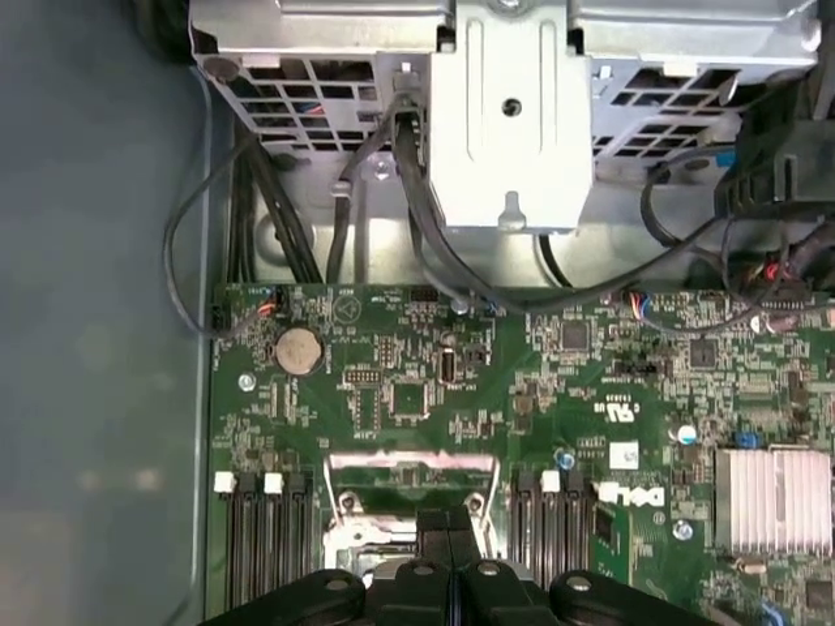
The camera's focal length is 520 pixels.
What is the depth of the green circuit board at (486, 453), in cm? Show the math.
Physical size ≈ 22.5 cm
Opposite edges: (210, 450), (715, 456)
Size in pixels = sqrt((715 - 210)^2 + (456 - 450)^2) = 505 px
Distance from the camera = focal length * physical size / size in pixels = 520 * 22.5 / 505 = 23.2 cm
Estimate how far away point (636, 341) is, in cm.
23.2
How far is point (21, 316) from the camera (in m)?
0.118
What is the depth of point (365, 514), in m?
0.227
